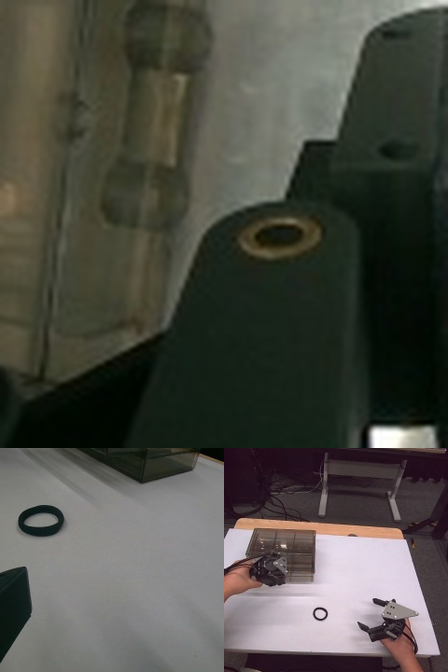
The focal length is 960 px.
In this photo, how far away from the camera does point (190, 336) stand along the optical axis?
0.069 metres

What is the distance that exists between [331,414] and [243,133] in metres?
0.114

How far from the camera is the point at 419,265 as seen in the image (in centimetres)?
8.1

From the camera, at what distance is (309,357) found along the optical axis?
6.5cm

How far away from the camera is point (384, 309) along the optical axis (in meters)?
0.084

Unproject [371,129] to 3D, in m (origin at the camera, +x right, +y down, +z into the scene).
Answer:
(0.013, -0.008, 0.086)

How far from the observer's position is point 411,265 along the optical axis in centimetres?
8.2

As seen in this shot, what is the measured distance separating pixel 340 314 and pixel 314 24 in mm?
103

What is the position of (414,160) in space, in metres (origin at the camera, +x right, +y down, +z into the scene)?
(0.016, -0.005, 0.081)

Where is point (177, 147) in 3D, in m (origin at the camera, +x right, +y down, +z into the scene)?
(-0.007, -0.013, 0.167)

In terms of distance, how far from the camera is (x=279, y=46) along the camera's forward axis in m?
0.167

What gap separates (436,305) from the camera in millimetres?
83

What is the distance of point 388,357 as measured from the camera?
8.5 cm

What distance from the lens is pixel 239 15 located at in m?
0.169
